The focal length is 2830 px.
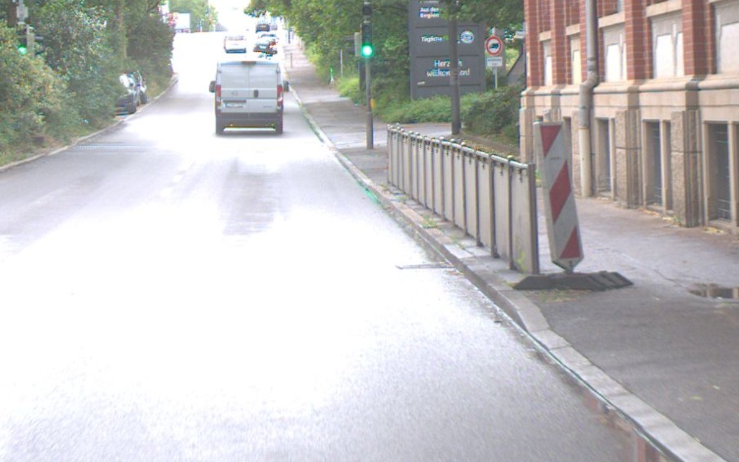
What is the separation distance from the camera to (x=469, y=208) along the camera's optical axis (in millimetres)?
31668

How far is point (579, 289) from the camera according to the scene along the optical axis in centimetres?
2106

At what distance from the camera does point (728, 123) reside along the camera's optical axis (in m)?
27.4

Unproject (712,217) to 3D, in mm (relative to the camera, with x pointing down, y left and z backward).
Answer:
(-131, -3339, -27734)

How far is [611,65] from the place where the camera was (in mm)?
36825

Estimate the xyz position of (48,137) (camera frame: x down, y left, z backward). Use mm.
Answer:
(-2109, 7284, -64004)

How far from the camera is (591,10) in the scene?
40.2 meters

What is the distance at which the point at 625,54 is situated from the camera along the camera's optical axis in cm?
3628

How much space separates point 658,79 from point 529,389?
1723 centimetres

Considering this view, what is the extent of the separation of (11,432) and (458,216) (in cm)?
1950

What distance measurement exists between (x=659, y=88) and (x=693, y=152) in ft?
6.60

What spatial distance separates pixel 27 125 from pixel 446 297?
36.5 metres

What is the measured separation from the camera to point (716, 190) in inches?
1089

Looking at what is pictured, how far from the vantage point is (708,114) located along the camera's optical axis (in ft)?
90.8

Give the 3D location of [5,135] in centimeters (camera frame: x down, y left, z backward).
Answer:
(-178, 682, -5290)

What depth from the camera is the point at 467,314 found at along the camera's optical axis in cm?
2042
